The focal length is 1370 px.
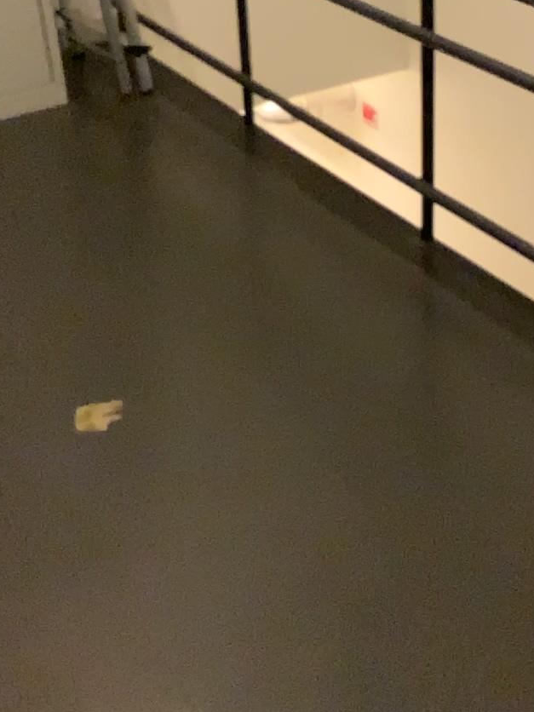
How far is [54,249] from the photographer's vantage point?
3359 mm

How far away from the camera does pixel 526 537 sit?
2.30m

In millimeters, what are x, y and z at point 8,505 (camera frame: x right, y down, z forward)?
(-453, 260, 2491)

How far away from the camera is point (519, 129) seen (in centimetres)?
458

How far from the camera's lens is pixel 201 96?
4.28m

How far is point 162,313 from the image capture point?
9.98 feet

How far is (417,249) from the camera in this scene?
311 cm

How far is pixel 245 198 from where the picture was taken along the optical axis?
3.54 m

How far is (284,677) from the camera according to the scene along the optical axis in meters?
2.07

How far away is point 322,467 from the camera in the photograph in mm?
2515
